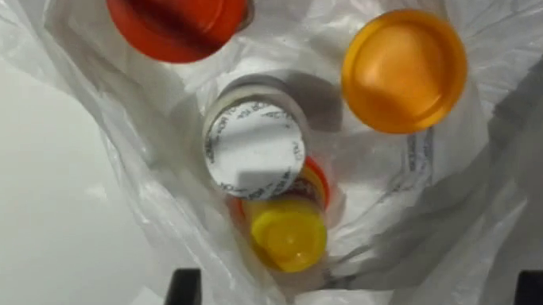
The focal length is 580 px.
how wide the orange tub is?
51mm
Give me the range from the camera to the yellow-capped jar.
280mm
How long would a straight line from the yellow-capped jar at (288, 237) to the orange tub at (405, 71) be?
92mm
